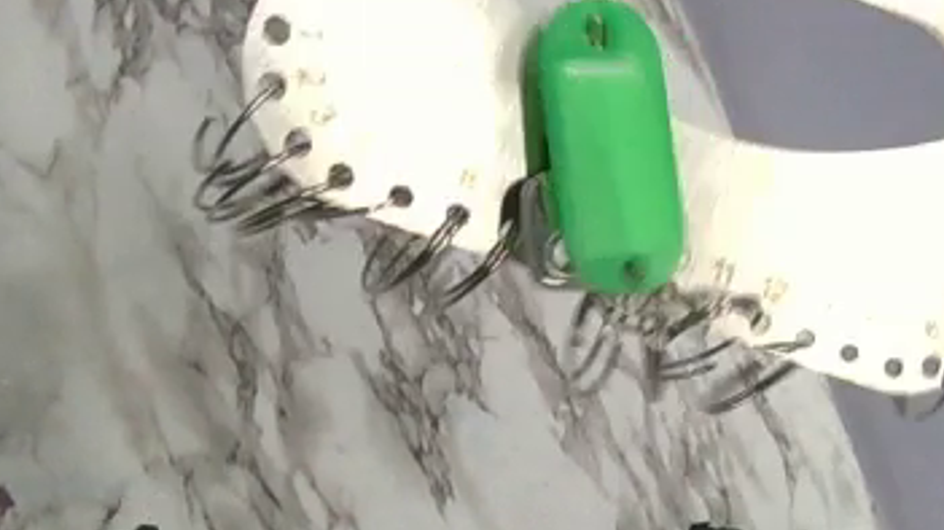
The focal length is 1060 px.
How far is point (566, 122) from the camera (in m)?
0.170
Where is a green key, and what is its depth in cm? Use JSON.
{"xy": [593, 76], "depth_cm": 16.9}
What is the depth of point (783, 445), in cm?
59.7
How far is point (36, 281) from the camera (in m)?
0.351
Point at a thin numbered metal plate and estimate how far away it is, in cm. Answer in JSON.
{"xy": [872, 256], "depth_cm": 19.7}
